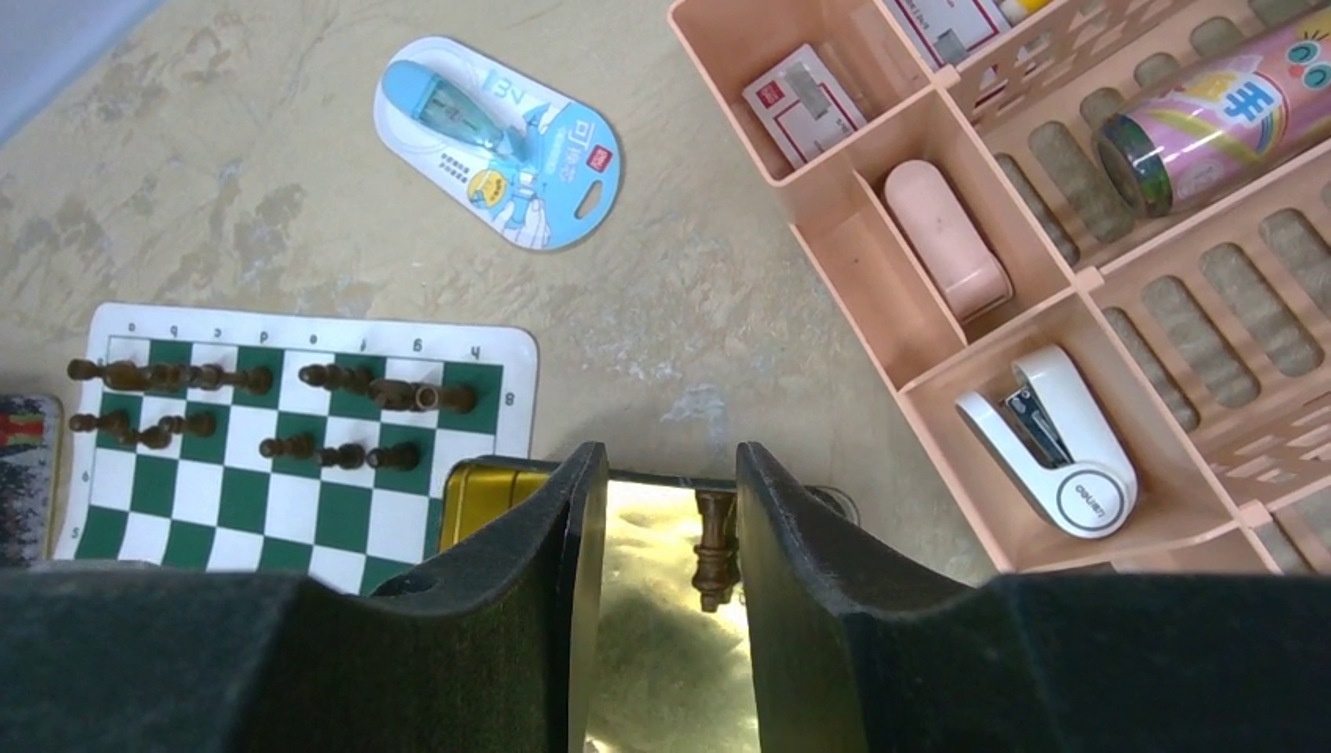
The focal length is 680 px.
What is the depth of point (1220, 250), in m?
0.267
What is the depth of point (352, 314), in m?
0.391
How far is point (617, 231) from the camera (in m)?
0.347
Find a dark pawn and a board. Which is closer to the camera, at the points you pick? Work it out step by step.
Dark pawn: at (399, 455), depth ≈ 36.1 cm
Board: at (201, 505), depth ≈ 41.3 cm
Depths: 36.1 < 41.3
Closer to the camera: dark pawn
